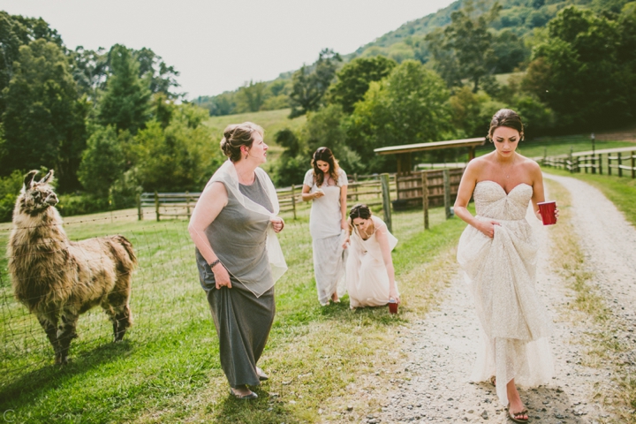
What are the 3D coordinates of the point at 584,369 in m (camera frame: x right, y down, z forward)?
(2.31, 1.37, 3.74)

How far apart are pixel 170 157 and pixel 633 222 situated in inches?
1473

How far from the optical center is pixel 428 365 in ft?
13.5

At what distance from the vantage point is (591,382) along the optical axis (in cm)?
352

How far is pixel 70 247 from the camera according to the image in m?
5.18

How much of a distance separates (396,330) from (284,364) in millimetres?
1423

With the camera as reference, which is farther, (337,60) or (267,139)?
(337,60)

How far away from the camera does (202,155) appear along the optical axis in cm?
4197

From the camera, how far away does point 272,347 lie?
15.8ft

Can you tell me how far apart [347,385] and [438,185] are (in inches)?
681

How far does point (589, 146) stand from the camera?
48.3 meters

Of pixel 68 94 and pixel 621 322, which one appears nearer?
pixel 621 322

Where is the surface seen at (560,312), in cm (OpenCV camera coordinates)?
(292, 121, 519)

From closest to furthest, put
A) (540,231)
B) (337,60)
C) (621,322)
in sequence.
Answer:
1. (621,322)
2. (540,231)
3. (337,60)

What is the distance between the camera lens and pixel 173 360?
453 cm

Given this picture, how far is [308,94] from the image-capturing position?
73250mm

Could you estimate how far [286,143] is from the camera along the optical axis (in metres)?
46.2

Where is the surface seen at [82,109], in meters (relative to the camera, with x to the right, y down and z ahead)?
(-26.71, -11.67, 48.84)

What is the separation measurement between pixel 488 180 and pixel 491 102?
61863 millimetres

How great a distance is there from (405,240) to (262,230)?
308 inches

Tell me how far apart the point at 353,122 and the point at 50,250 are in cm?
4613

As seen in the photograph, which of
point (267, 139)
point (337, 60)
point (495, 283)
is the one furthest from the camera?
point (337, 60)

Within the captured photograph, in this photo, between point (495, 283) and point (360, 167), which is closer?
point (495, 283)
